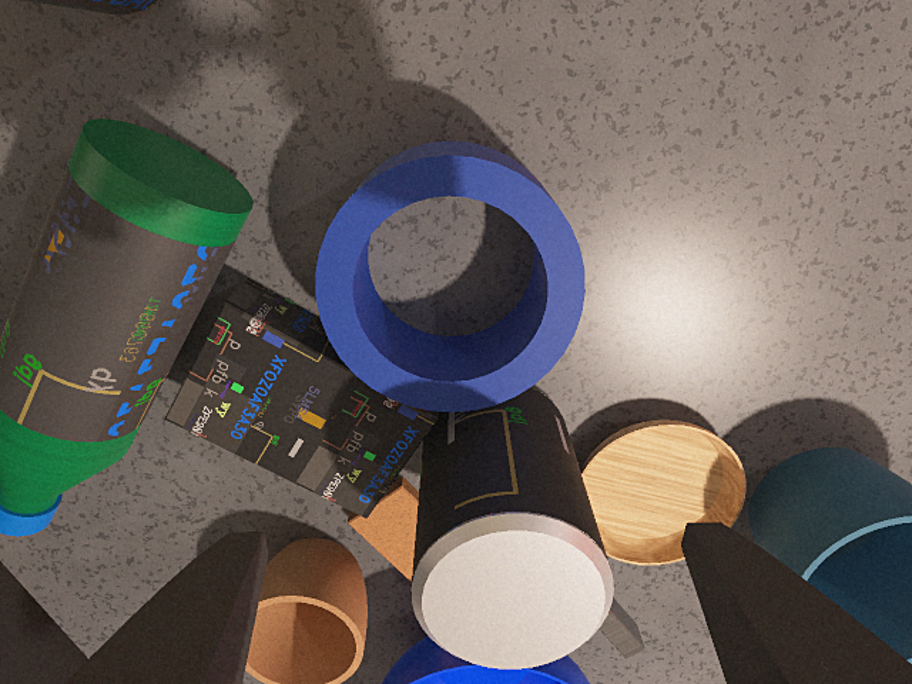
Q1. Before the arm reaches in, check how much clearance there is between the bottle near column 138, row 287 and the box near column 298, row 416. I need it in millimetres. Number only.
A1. 8

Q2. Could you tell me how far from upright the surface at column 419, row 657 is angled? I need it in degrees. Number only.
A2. 12

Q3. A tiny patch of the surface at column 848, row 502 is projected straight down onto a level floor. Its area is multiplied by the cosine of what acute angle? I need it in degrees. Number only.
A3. 84

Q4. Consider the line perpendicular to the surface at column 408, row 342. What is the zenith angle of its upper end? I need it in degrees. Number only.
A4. 90

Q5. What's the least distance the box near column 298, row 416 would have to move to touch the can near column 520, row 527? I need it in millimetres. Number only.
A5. 4

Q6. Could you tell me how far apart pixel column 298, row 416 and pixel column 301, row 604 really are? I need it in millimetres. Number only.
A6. 147

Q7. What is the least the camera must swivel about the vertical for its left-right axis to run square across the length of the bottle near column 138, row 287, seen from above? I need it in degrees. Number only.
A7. 33

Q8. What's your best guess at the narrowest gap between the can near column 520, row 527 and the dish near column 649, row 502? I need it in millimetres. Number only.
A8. 6

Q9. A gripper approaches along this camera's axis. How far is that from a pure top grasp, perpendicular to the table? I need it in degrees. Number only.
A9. 23

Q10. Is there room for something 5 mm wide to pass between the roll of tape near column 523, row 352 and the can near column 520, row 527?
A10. Yes.

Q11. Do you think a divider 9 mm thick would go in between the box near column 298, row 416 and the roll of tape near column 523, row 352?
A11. No.

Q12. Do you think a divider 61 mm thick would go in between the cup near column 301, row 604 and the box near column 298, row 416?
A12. No.

